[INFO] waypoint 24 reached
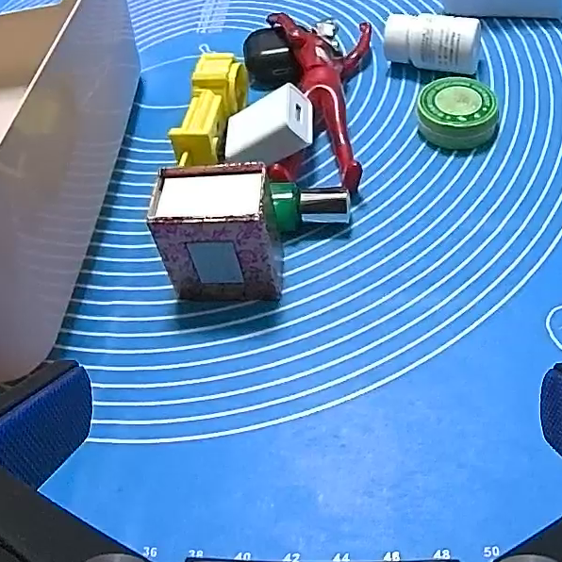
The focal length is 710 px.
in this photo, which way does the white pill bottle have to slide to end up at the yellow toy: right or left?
Left
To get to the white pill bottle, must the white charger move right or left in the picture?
Right
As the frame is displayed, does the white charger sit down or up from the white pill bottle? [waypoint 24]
Down
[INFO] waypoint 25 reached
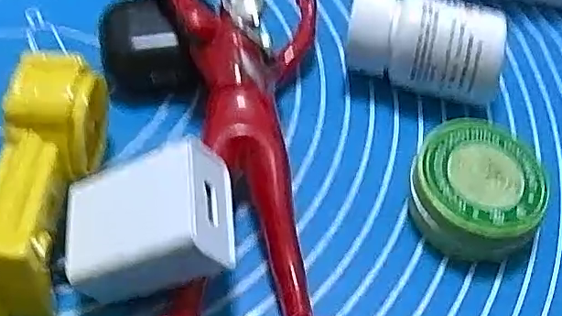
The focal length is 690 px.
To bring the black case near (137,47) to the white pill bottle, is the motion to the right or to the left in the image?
Right
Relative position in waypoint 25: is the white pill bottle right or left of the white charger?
Right
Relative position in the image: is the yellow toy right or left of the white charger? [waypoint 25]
Left
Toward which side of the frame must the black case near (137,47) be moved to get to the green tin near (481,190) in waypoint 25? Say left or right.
Right
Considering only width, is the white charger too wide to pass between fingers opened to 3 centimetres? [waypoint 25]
Yep
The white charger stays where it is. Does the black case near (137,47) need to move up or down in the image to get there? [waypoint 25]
Down
